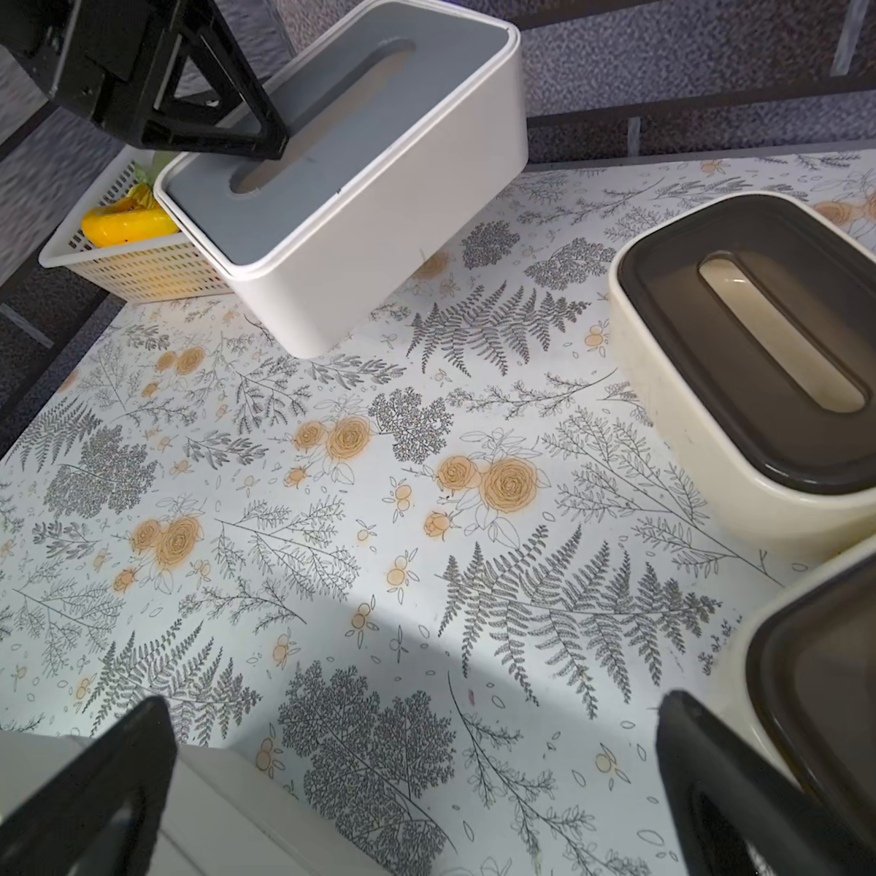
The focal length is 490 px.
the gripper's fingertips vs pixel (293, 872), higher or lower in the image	higher
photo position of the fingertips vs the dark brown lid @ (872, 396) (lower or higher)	lower
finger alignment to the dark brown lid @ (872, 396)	21 cm to the right; 0 cm up
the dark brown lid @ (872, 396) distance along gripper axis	15 cm
